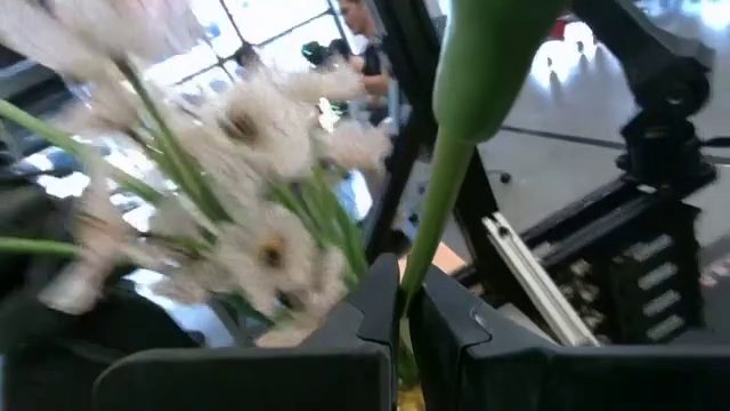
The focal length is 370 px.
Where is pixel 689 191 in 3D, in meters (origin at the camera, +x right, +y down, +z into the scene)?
(0.357, -0.020, 0.406)

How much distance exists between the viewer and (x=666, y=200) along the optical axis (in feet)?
1.312

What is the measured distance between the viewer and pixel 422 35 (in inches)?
11.75

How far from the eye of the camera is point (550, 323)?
0.324 metres

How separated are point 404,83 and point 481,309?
26.9cm

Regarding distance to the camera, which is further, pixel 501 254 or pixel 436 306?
pixel 501 254

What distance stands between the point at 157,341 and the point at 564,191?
2370 millimetres

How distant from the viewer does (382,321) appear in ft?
0.218

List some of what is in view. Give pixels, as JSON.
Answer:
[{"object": "green stem", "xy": [439, 195]}]

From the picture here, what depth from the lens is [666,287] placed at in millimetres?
423

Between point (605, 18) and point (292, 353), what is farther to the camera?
point (605, 18)

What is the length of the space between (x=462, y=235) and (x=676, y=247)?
0.255 meters

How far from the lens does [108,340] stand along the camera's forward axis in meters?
0.156

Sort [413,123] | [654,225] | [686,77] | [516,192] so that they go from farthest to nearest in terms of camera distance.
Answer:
1. [516,192]
2. [654,225]
3. [686,77]
4. [413,123]

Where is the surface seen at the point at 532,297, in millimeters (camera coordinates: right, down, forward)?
(149, 80, 335)

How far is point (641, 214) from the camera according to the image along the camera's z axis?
39.6cm

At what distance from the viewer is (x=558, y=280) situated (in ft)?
1.334

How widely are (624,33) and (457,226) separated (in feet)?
0.870
